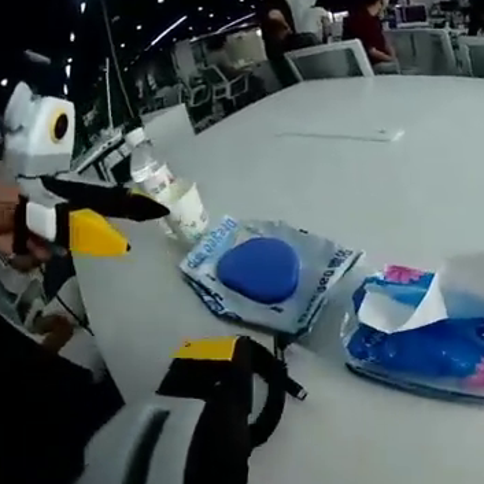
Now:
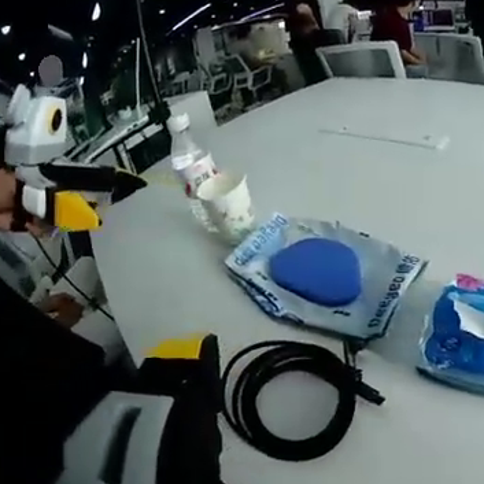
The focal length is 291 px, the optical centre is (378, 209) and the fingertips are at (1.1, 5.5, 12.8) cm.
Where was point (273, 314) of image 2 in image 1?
[218, 313]
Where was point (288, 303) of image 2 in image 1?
[232, 302]
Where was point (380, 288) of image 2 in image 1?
[312, 283]
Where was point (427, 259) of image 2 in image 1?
[360, 252]
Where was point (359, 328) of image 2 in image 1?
[290, 323]
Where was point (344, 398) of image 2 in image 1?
[273, 394]
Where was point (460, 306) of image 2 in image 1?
[374, 297]
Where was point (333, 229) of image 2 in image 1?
[276, 228]
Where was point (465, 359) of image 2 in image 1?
[390, 354]
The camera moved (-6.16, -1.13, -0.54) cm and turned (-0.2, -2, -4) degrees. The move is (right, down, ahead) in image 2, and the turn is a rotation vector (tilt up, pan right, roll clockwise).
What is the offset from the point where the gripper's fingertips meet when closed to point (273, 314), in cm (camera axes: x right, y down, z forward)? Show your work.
Match in image 1: (218, 313)
Lens distortion: too large to triangulate
Depth by eye ≈ 27.3 cm
Right of the camera ≈ -10.9 cm
Down from the camera ≈ 10.9 cm
Offset = (right, down, depth) - fingertips = (-10.9, 10.9, 27.3) - (1.1, 5.5, 12.8) = (-12.0, 5.4, 14.5) cm
Is that point where the fingertips would close? no
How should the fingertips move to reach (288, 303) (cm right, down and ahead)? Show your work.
Match in image 1: (232, 302)
Lens distortion: too large to triangulate
Depth by eye ≈ 28.1 cm
Right of the camera ≈ -9.4 cm
Down from the camera ≈ 9.8 cm
Offset = (right, down, depth) - fingertips = (-9.4, 9.8, 28.1) - (1.1, 5.5, 12.8) = (-10.5, 4.3, 15.3) cm
Is that point where the fingertips would close? no
